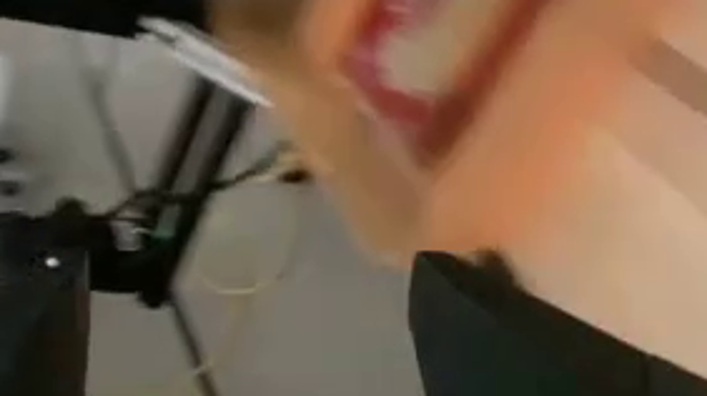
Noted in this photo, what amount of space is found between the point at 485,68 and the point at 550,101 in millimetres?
58

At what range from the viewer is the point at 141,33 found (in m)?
0.529

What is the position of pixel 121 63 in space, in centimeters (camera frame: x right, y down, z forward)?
(-82.4, -47.7, 279.1)

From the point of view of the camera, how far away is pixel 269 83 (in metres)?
0.495

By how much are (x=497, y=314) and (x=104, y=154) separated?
294.3cm

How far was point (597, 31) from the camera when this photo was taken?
350mm

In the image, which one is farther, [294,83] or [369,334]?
[369,334]

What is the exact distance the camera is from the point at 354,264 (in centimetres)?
182.1

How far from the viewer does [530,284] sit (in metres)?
0.411

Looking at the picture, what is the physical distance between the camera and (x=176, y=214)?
690mm

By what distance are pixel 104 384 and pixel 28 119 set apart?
152.2 cm

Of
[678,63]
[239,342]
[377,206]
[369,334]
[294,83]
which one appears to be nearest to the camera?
[678,63]

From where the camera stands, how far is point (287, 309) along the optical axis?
6.657 feet

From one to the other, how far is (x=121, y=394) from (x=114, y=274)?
2.237m

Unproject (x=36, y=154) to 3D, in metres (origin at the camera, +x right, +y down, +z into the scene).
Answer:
(-1.466, -0.198, 3.578)

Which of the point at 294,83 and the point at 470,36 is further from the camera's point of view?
the point at 294,83

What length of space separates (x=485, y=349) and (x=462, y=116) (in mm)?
342

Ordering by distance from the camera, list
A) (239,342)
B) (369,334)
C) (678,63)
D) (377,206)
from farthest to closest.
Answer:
(239,342)
(369,334)
(377,206)
(678,63)

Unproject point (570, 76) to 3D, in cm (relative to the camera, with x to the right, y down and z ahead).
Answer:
(8.7, -5.1, 35.9)

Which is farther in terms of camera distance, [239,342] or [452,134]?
[239,342]

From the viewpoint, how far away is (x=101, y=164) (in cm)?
287.1

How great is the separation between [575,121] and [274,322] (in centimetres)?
174.5

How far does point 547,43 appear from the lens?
33.8 cm
